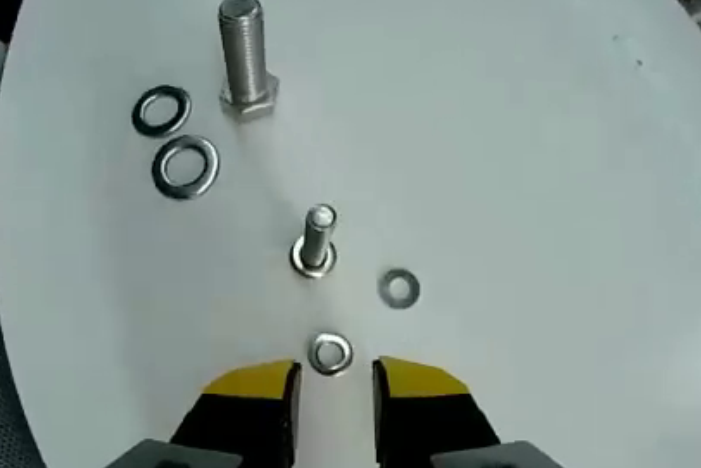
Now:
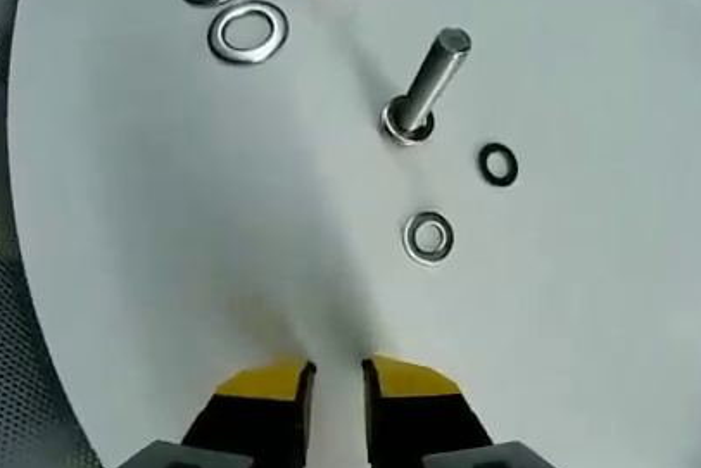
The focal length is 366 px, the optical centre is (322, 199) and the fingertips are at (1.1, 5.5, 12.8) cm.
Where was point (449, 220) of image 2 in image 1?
[349, 341]
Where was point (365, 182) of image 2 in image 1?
[275, 308]
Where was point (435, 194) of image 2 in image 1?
[338, 318]
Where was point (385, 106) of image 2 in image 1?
[295, 241]
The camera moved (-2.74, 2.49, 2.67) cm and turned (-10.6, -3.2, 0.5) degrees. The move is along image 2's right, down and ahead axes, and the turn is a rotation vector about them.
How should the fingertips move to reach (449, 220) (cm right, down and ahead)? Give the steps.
In image 1: (349, 341)
Lens distortion: small
Without the rotation = (349, 341) rotated by (10.6, 3.2, -0.5) degrees = (369, 268)
Disparity in x = 369 − 449 = -80 px
Pixels from centre = 369 − 322 = 47 px
Depth = (focal length × move right − pixels from centre × move ahead) / disparity = (366 × (-2.74) − 47 × 2.67) / (-80) = (-1002.84 − 125.49) / (-80) = -1128.33 / (-80) = 14.1 cm
Right of the camera ≈ 5.1 cm
Down from the camera ≈ 0.9 cm
Offset = (right, down, depth) − fingertips = (5.1, 0.9, 14.1) − (1.1, 5.5, 12.8) = (4.0, -4.6, 1.3) cm
Between the fingers? no
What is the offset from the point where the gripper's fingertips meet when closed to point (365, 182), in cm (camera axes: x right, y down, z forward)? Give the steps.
In image 1: (275, 308)
Lens distortion: small
Without the rotation = (275, 308) rotated by (10.6, 3.2, -0.5) degrees = (298, 237)
Disparity in x = 298 − 365 = -67 px
Pixels from centre = 298 − 322 = -24 px
Depth = (focal length × move right − pixels from centre × move ahead) / disparity = (366 × (-2.74) − (-24) × 2.67) / (-67) = (-1002.84 − (-64.08)) / (-67) = -938.76 / (-67) = 14.0 cm
Right of the camera = (x − centre x) × depth / focal length = (365 − 322) × 14.0 / 366 = 1.6 cm
Down from the camera = (y − centre y) × depth / focal length = (182 − 199) × 14.0 / 366 = -0.7 cm
Offset = (right, down, depth) − fingertips = (1.6, -0.7, 14.0) − (1.1, 5.5, 12.8) = (0.5, -6.2, 1.2) cm
Between the fingers? no
